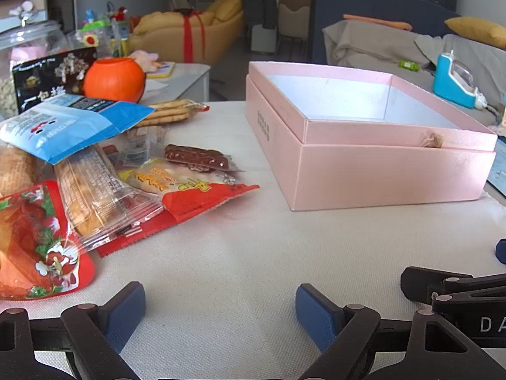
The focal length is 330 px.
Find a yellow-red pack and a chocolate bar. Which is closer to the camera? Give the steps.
Yellow-red pack: at (183, 186), depth ≈ 20.8 cm
Chocolate bar: at (196, 155), depth ≈ 25.2 cm
Comparison: 20.8 < 25.2
Closer to the camera: yellow-red pack
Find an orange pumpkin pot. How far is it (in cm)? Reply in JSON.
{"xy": [114, 77], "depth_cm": 68.4}
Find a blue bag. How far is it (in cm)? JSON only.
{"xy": [73, 126], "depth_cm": 21.5}
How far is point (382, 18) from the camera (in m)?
1.544
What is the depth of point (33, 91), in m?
0.689
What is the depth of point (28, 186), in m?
0.212
